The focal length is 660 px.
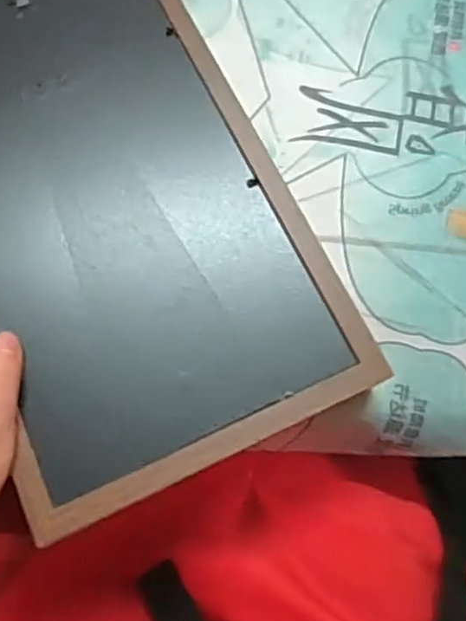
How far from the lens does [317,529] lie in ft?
1.505

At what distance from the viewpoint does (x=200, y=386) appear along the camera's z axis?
353 mm

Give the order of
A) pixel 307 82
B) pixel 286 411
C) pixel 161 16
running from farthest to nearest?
1. pixel 307 82
2. pixel 161 16
3. pixel 286 411

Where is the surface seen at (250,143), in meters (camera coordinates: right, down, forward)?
(0.011, -0.101, 0.391)

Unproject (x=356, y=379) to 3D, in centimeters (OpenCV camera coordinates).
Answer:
(6.4, 3.6, 36.0)

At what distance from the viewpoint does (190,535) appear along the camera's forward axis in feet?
1.559

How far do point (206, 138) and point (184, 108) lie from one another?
0.080 ft

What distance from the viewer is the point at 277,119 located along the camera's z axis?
0.444 m

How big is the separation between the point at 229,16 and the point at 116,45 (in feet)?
0.347

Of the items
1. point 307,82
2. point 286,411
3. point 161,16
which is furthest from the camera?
point 307,82

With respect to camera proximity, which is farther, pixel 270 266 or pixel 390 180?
pixel 390 180

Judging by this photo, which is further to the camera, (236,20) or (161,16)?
(236,20)

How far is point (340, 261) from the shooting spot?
0.420 m

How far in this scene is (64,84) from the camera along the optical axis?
0.396m

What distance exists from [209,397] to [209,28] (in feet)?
0.898

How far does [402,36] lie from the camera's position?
1.544 ft

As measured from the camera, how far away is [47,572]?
1.553 ft

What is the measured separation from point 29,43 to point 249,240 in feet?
0.641

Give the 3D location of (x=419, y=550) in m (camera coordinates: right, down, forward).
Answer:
(0.119, 0.153, 0.458)

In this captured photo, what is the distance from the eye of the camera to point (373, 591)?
444 millimetres

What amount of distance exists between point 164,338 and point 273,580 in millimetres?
201

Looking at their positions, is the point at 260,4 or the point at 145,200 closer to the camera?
the point at 145,200

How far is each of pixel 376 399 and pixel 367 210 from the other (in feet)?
0.395
